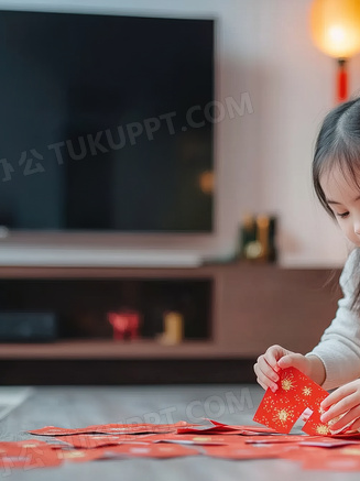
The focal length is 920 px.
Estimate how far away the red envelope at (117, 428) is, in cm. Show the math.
Edges: (81, 430), (163, 428)
True size ≈ 12.2 cm
Size in pixels = √((163 - 81)² + (430 - 428)²) = 82 px
Distance = focal length · true size / size in pixels = 920 · 12.2 / 82 = 136.9 cm
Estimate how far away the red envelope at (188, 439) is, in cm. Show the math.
Edges: (142, 439), (246, 439)
True size ≈ 13.8 cm
Size in pixels = 246 - 142 = 104 px
Distance = focal length · true size / size in pixels = 920 · 13.8 / 104 = 122.1 cm
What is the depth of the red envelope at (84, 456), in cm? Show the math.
Edges: (58, 455), (105, 455)
True size ≈ 5.6 cm
Size in pixels = 105 - 58 = 47 px
Distance = focal length · true size / size in pixels = 920 · 5.6 / 47 = 109.6 cm
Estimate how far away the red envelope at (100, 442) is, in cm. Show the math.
Edges: (62, 441), (145, 442)
True size ≈ 11.0 cm
Size in pixels = √((145 - 62)² + (442 - 441)²) = 83 px
Distance = focal length · true size / size in pixels = 920 · 11.0 / 83 = 121.9 cm
